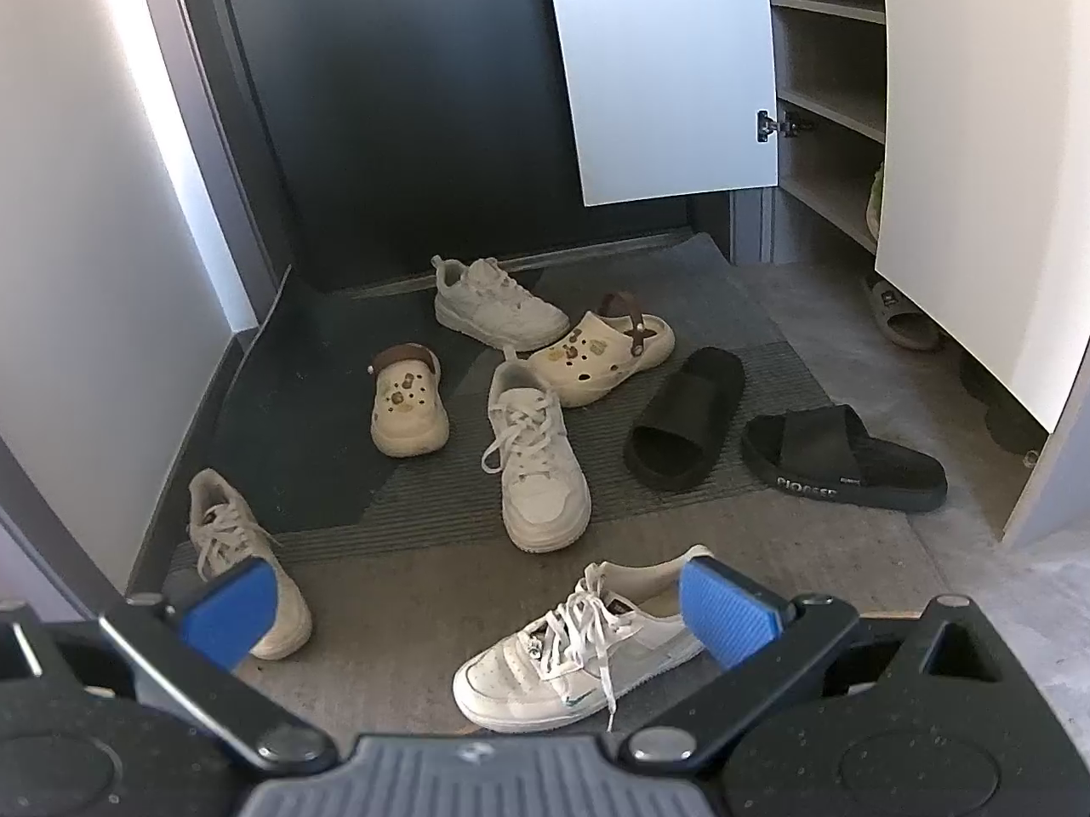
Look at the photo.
To slip past the tan slipper without contact, should the gripper travel along the left or right part of the frame? Answer: left
If a hook dragged the tan slipper horizontally until it reached the nearer side edge of the picture, would it move left or right? Answer: right
Pushing it toward the image centre, which direction does the open shoe cabinet at [827, 55] go: left or right? Answer: left
